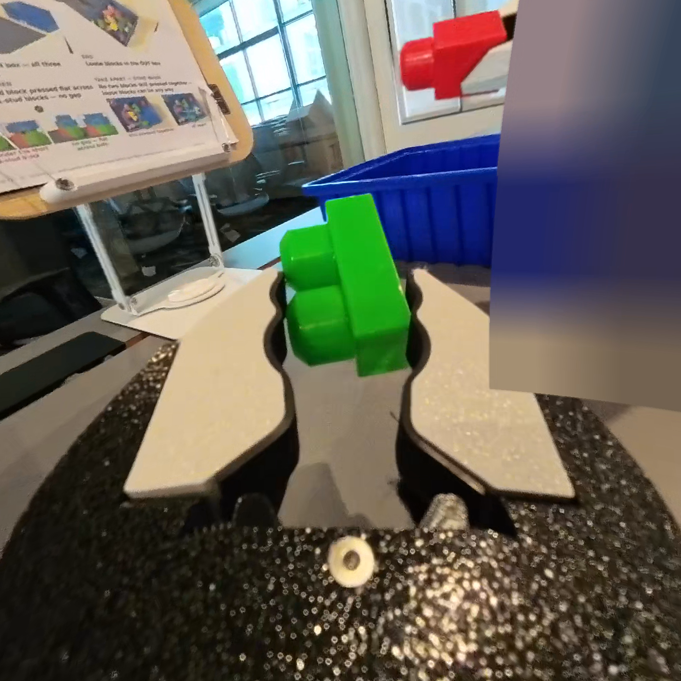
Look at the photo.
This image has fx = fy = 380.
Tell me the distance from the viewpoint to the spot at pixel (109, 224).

122 inches or so.

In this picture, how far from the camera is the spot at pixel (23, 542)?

I'd estimate 2 inches.

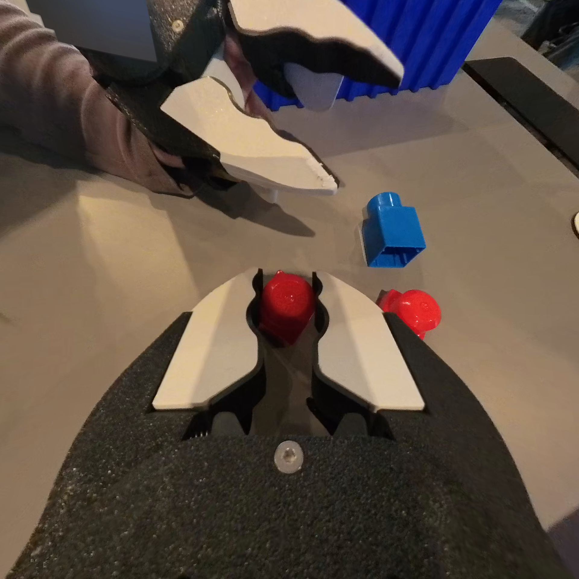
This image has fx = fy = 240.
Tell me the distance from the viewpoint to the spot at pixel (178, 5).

5 inches or so.

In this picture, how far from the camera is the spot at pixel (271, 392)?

I'd estimate 6 inches.

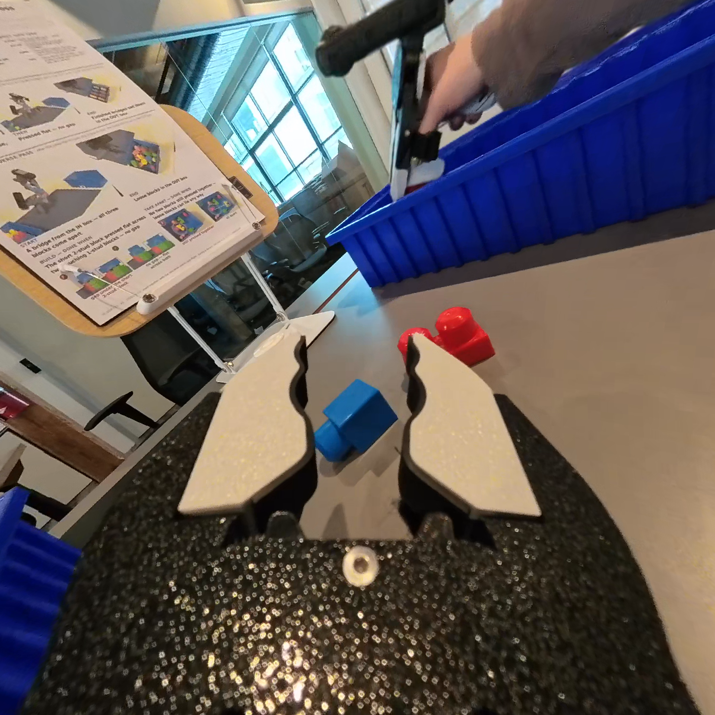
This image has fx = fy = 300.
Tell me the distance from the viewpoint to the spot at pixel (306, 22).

130 inches or so.

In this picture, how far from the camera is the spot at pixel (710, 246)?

I'd estimate 8 inches.

